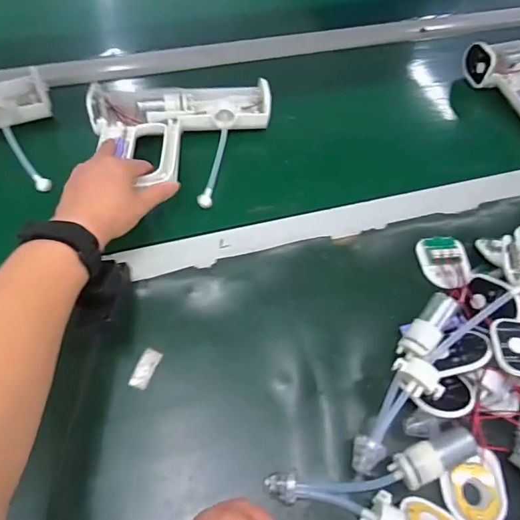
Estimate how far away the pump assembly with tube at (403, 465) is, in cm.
32.6
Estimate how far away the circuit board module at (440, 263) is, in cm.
44.4
